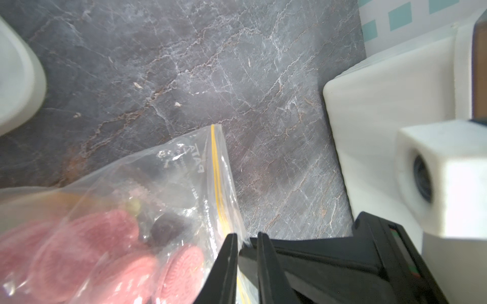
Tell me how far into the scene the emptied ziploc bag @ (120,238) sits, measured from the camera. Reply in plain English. About 10.1 cm from the camera.
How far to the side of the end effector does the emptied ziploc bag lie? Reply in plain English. Close to 7.4 cm left.
